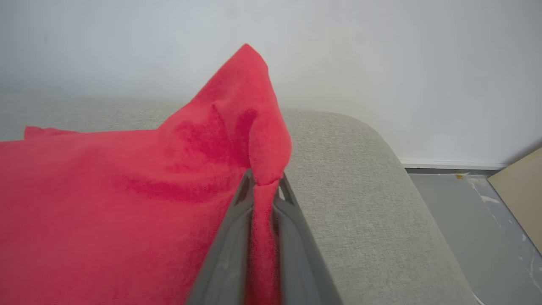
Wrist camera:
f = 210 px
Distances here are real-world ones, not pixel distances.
Checking: how far is point (394, 199) from point (313, 206)?
8.9 centimeters
Checking: how far is point (447, 59) from point (87, 26)?
55.6 centimeters
Checking: how far is point (398, 250) from point (406, 189)?
7.7 centimeters
Depth reading at point (406, 189)?
21.9 centimeters
Would point (394, 199) be more than 48 centimeters from the camera in this shot? Answer yes or no.
No
Estimate the camera's range to point (150, 26).
28.0 centimeters
the depth at point (398, 250)?
17.1 centimeters
camera to point (447, 59) distance pls
34.3 centimeters
